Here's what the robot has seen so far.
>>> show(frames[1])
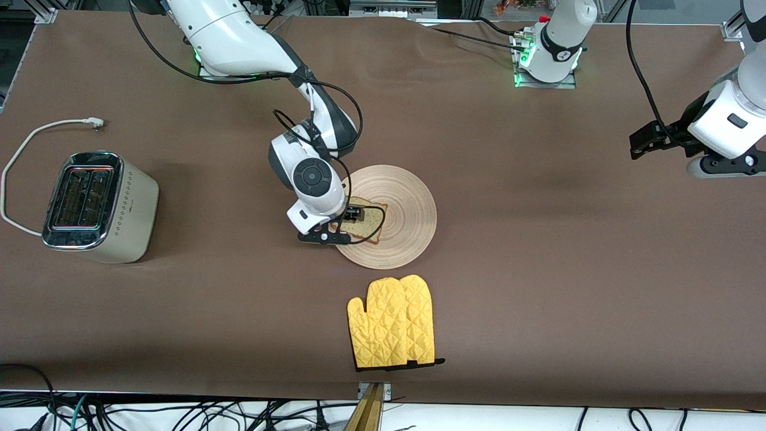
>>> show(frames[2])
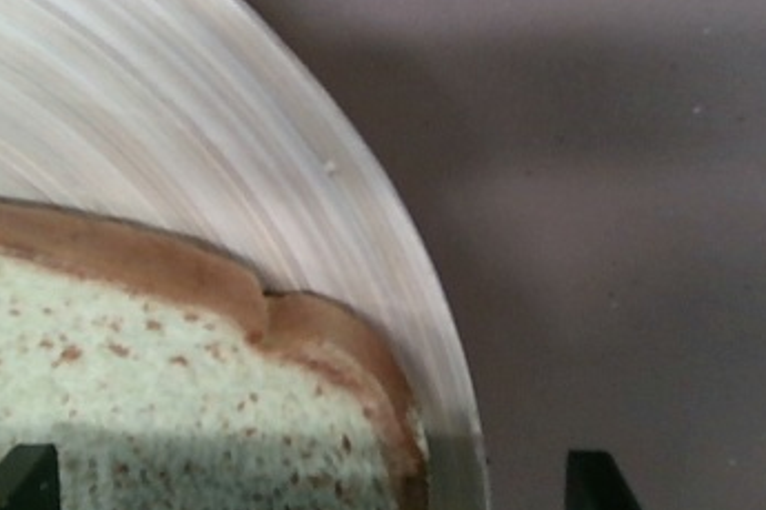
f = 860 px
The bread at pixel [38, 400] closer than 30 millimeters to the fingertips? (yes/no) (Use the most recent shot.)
no
